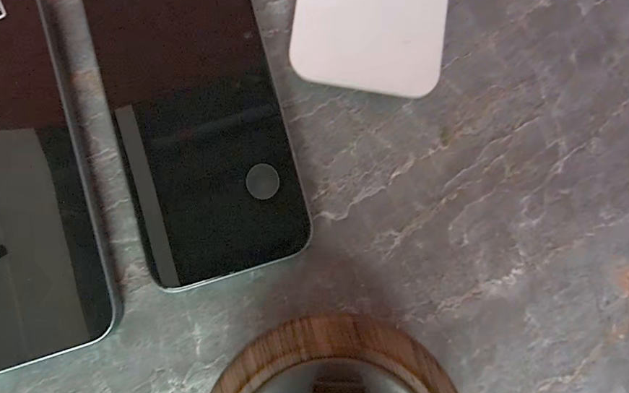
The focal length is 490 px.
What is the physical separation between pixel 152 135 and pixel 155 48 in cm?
3.5

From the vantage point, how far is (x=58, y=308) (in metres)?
0.20

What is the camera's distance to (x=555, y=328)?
206 mm

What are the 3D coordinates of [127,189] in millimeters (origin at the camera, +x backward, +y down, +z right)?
(-212, -2, -80)

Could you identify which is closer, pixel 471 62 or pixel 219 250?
pixel 219 250

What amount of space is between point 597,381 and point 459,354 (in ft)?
0.20

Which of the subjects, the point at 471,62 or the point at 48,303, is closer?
the point at 48,303

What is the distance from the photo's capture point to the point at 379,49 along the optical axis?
214mm

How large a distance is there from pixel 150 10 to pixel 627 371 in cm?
25.1

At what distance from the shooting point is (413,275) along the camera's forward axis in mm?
208

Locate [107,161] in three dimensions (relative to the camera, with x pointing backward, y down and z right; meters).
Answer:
(-0.214, -0.014, -0.089)

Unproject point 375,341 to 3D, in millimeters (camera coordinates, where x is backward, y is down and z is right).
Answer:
(-156, 44, 20)

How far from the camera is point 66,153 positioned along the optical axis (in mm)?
206

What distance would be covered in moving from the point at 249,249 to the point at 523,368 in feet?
0.41

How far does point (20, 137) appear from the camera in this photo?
20.7cm

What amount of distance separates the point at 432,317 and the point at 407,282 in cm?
1.7

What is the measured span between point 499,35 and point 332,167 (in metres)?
0.10

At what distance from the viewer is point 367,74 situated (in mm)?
213

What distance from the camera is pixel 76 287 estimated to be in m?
0.20

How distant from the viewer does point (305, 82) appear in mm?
220
